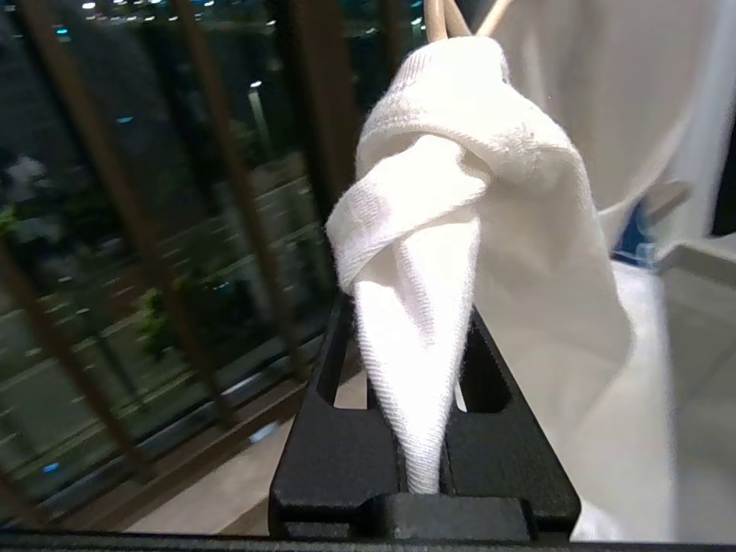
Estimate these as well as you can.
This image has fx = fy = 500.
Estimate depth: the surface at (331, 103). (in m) 0.652 m
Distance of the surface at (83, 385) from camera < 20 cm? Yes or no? no
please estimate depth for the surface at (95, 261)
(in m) 0.556 m
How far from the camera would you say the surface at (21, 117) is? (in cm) 46.4 cm
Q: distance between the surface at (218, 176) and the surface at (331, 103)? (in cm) 17.6 cm
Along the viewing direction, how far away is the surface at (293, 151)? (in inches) 26.4 in
